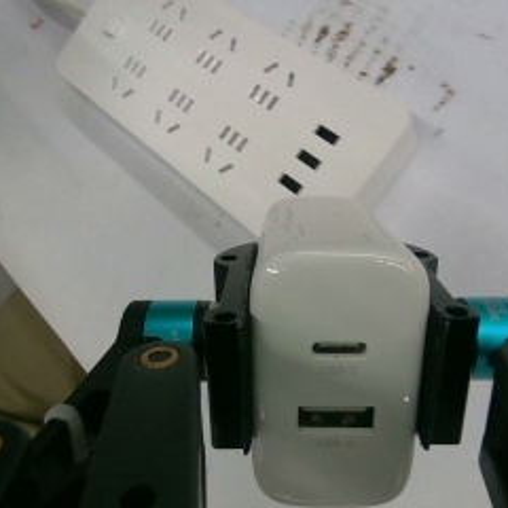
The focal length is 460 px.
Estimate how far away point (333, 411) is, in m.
0.085
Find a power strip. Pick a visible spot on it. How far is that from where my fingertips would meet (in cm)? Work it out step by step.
Where the fingertips would meet: at (308, 280), depth ~ 11.2 cm
Power strip: at (265, 123), depth ~ 22.5 cm
Forward = object depth - fingertip depth = 22.5 - 11.2 = 11.3 cm
Right of the fingertips ~ -1.2 cm
Down from the fingertips ~ -7.0 cm
Straight-line distance = sqrt(forward**2 + right**2 + down**2) = sqrt(11.3**2 + (-1.2)**2 + (-7.0)**2) = 13.3 cm
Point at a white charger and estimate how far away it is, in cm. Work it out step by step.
Location: (339, 280)
Edge pixels: (255, 351), (422, 351)
Size in pixels = 422 - 255 = 167 px
Physical size ~ 3.0 cm
Distance = focal length * physical size / size in pixels = 460 * 3.0 / 167 = 8.3 cm
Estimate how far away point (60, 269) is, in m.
0.296
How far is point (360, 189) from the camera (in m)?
0.202
